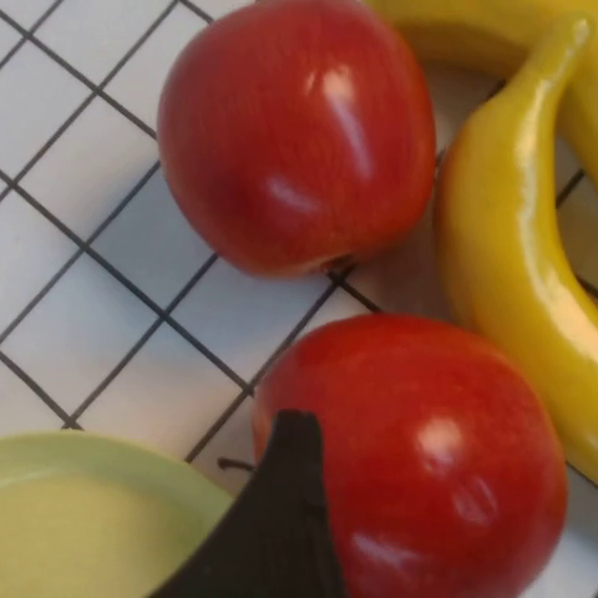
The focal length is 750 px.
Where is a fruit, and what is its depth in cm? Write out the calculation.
Pixel: (298, 130)
Edges: (163, 171), (427, 96)
Size in pixels = √((427 − 163)² + (171 − 96)²) = 274 px
Actual size ≈ 7.7 cm
Distance from the camera = focal length × actual size ÷ size in pixels = 750 × 7.7 ÷ 274 = 21.1 cm
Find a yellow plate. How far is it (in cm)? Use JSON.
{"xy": [51, 513], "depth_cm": 24.9}
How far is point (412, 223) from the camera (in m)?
0.22
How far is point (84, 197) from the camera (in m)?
0.28
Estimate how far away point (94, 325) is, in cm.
27.0
